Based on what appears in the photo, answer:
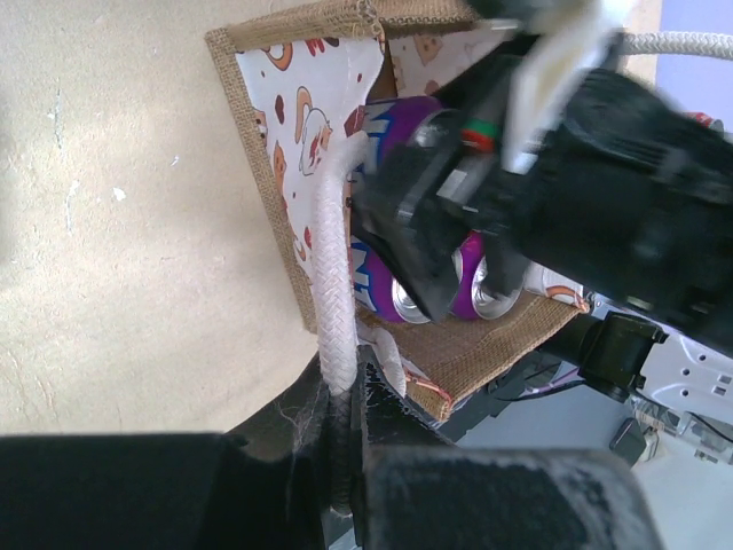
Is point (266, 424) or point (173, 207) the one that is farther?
point (173, 207)

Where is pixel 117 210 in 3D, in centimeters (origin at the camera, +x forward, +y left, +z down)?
(25.6, 14.8, -4.0)

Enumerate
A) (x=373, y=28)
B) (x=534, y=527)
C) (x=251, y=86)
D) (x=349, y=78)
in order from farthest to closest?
(x=251, y=86)
(x=349, y=78)
(x=373, y=28)
(x=534, y=527)

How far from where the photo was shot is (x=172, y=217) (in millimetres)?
275

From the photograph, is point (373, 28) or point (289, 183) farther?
point (289, 183)

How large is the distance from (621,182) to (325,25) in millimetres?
124

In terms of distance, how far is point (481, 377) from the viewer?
250 mm

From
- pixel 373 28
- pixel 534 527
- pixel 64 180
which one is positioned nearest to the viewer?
pixel 534 527

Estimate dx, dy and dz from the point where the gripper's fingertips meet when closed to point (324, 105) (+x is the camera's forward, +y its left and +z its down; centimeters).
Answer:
(5.2, 1.3, -10.3)

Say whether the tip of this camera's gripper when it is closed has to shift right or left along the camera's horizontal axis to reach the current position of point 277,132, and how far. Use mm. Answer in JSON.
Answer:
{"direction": "left", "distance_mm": 47}

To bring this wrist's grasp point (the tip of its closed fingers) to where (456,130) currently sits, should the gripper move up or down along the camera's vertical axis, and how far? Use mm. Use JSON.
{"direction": "up", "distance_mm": 64}

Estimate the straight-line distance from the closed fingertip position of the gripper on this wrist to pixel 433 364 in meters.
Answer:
0.130

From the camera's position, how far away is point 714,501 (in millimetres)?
2172

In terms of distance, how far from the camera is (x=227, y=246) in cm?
30.1

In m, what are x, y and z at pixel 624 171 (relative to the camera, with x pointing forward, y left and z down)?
(0.123, -0.071, -0.030)

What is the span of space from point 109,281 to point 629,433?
914 mm

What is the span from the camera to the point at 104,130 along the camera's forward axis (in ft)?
0.791

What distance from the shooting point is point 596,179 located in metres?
0.127

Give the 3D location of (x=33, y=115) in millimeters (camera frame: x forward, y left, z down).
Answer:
(222, 171, -83)

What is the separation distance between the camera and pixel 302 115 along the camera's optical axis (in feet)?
0.729

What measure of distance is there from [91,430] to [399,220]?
0.904 ft

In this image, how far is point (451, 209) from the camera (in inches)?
4.77

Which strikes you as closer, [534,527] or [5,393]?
[534,527]

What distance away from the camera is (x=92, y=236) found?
25.2 cm

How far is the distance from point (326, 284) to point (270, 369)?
0.244m

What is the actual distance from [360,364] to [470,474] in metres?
0.088

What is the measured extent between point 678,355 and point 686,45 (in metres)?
0.308
